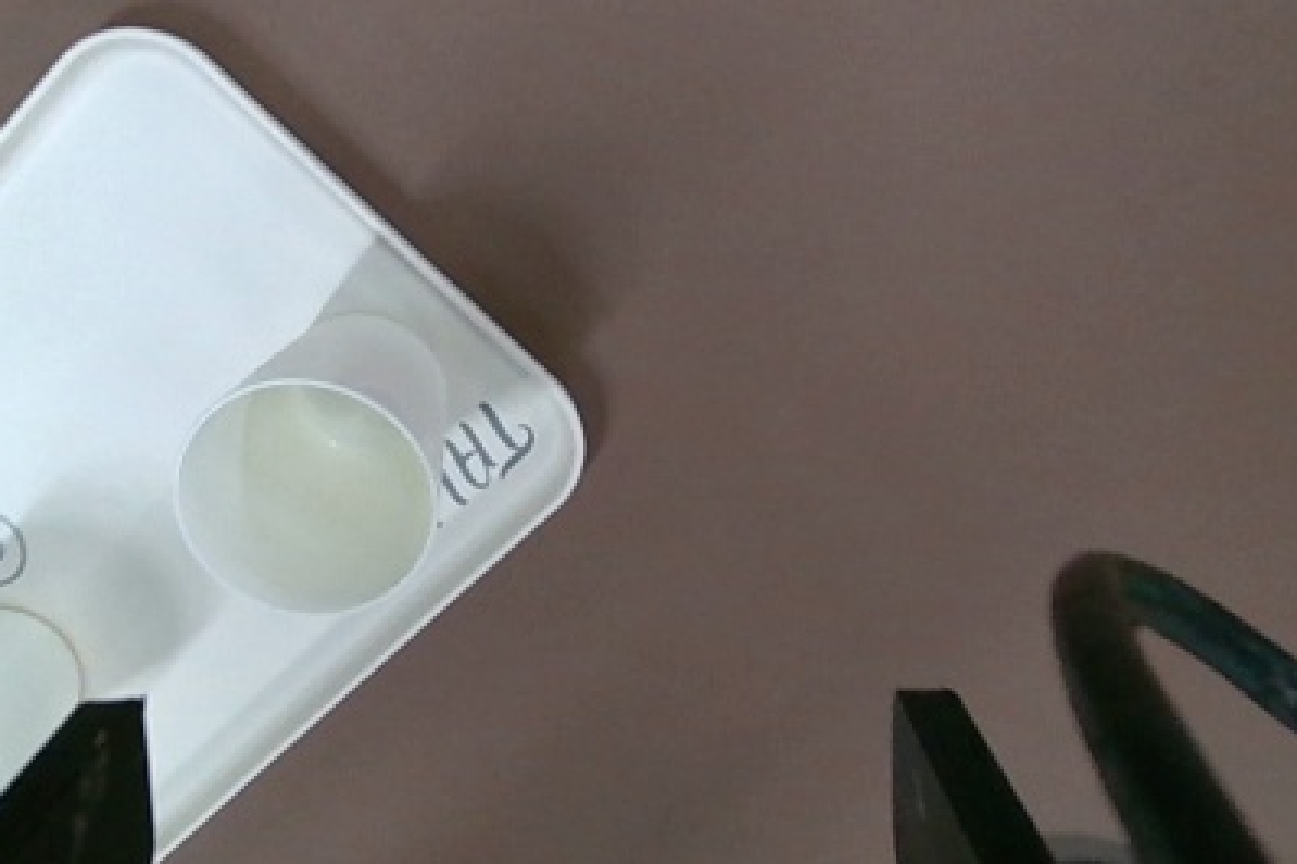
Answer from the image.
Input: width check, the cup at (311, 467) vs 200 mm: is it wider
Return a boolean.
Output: False
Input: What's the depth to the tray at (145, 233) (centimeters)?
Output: Approximately 42.5 cm.
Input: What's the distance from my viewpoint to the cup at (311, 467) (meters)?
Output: I'd say 0.410 m.
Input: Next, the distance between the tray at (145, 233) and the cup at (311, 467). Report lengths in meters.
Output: The distance is about 0.098 m.
